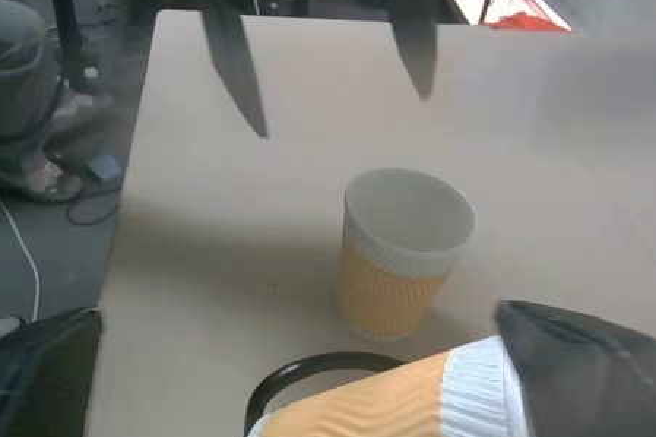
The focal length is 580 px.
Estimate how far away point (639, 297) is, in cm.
39.8
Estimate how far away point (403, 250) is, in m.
0.297
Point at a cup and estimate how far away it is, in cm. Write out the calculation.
Pixel: (409, 224)
Opposite edges: (400, 337), (413, 171)
Apparent span = sqrt((413 - 400)**2 + (337 - 171)**2) = 167 px
True span ~ 10.0 cm
Distance = focal length * true span / apparent span = 580 * 10.0 / 167 = 34.7 cm
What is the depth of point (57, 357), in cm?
8.0
